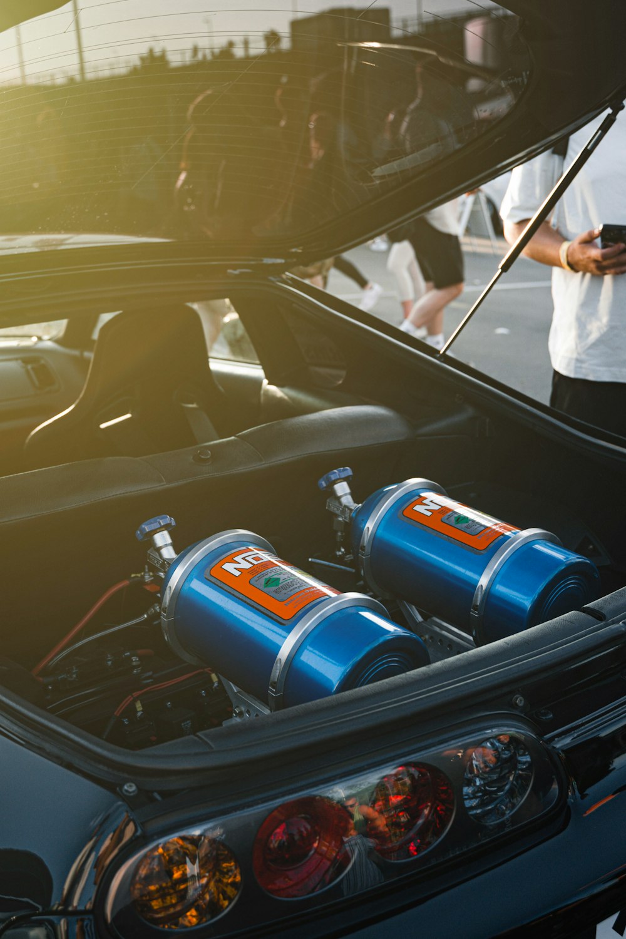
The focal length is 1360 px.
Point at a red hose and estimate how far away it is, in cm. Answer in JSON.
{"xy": [80, 625], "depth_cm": 174.6}
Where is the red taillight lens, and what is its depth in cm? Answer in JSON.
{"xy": [302, 847], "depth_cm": 132.5}
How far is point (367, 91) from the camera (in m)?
1.84
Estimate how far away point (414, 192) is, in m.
2.05
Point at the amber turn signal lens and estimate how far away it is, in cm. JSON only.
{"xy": [185, 882], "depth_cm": 128.3}
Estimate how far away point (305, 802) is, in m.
1.31
